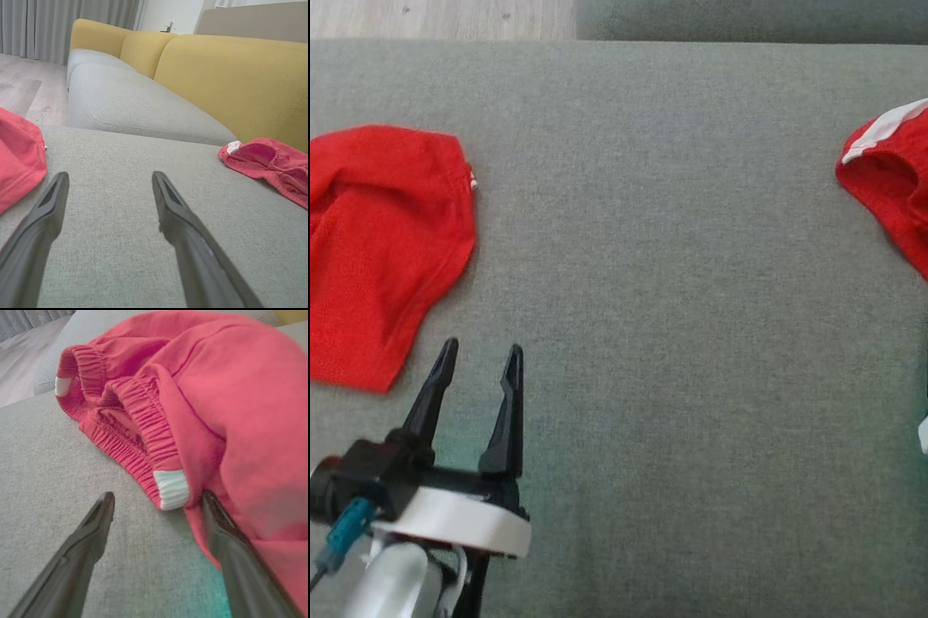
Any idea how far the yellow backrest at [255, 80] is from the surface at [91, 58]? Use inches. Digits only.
51.4

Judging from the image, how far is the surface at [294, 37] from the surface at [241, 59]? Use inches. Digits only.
14.5

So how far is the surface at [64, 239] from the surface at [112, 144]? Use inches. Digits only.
8.3

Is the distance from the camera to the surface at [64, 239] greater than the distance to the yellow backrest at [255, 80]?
no

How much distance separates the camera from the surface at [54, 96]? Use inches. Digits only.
66.6

